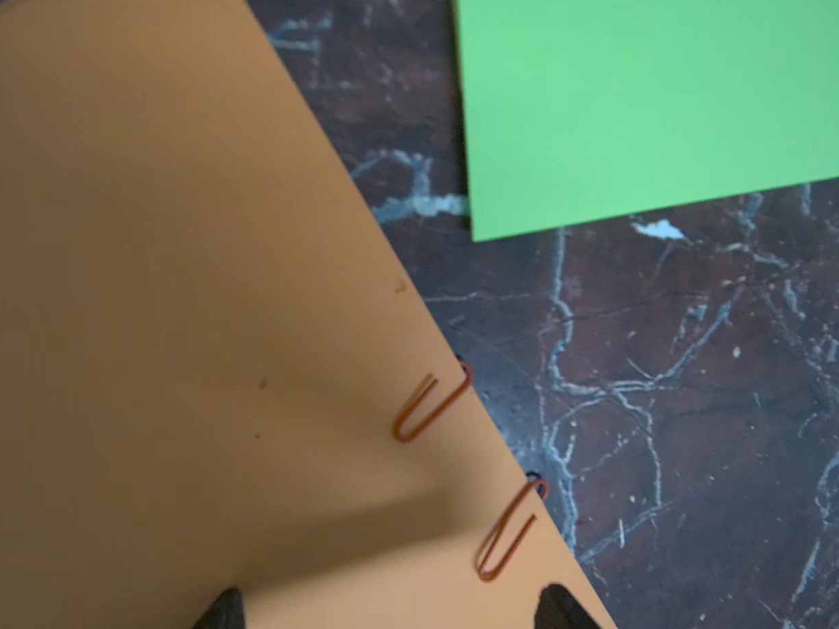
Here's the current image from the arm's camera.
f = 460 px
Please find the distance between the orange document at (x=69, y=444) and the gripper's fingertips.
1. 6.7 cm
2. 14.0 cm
1
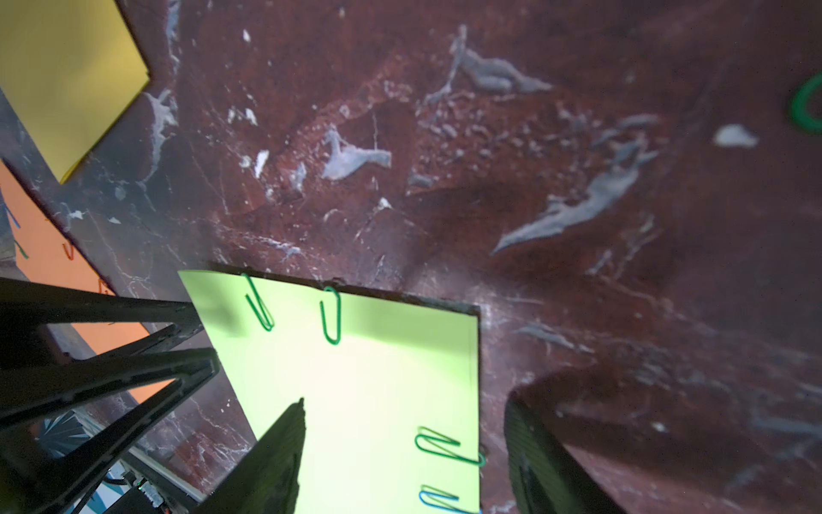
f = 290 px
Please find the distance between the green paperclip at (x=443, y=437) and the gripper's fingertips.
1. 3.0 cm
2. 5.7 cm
1
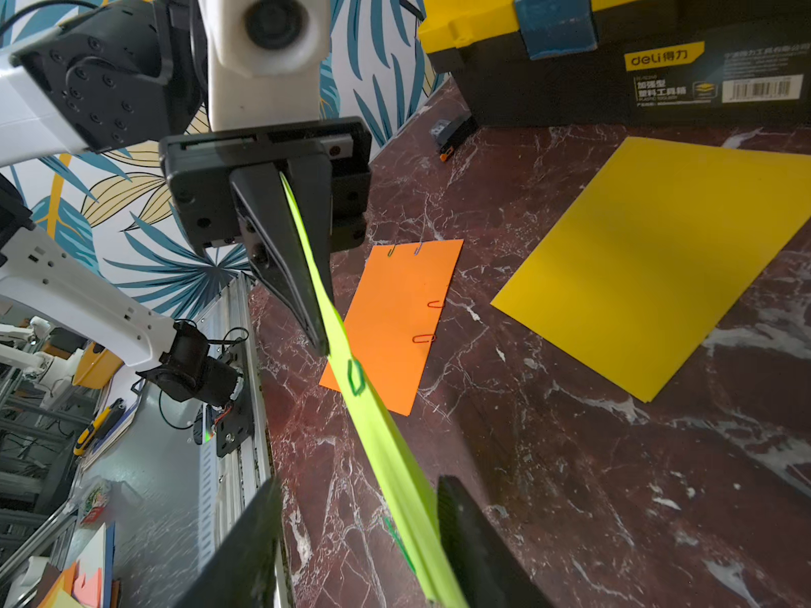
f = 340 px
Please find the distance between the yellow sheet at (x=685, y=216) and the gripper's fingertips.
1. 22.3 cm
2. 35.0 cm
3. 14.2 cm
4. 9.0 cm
2
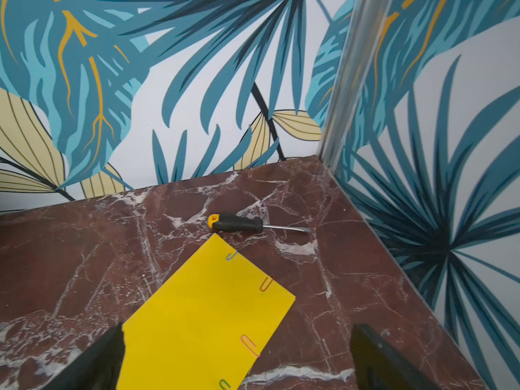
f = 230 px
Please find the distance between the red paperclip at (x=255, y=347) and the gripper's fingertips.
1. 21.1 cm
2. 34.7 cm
1
